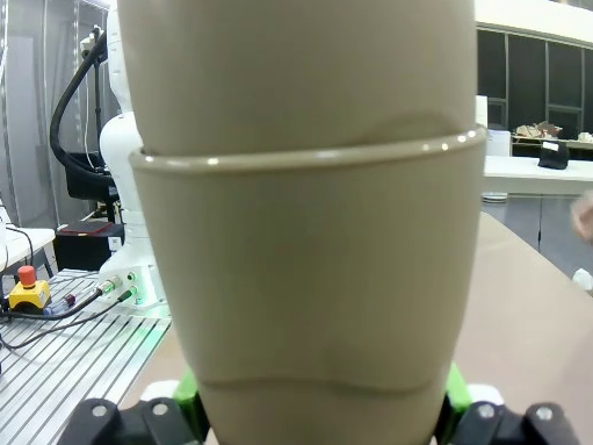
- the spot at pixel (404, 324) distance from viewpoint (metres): 0.07
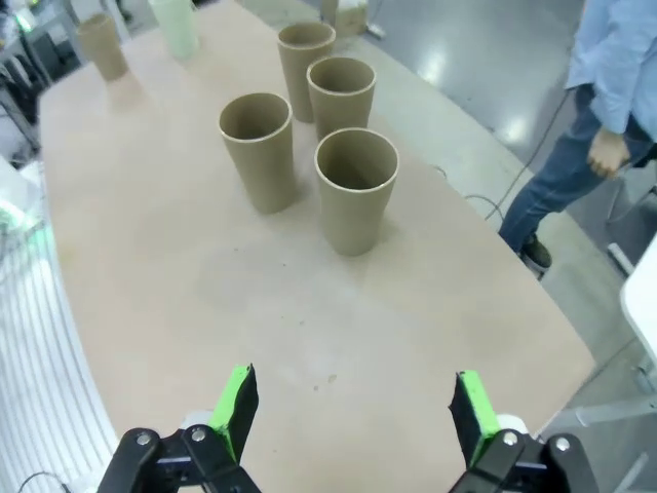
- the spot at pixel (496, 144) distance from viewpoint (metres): 1.74
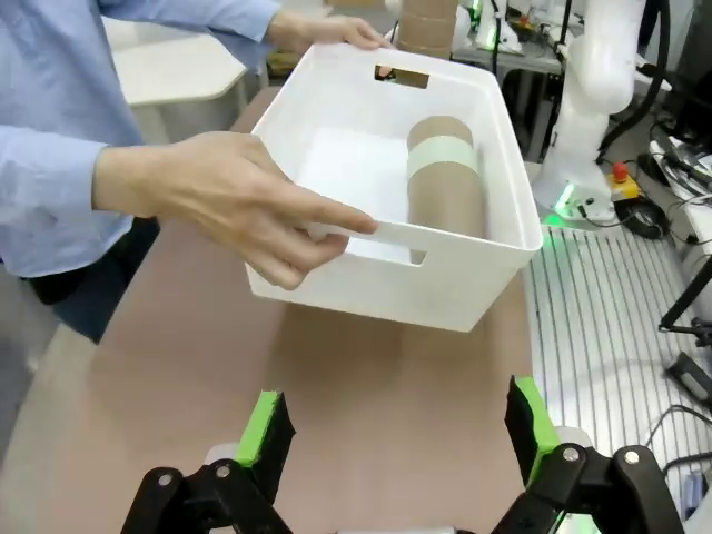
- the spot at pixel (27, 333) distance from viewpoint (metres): 1.52
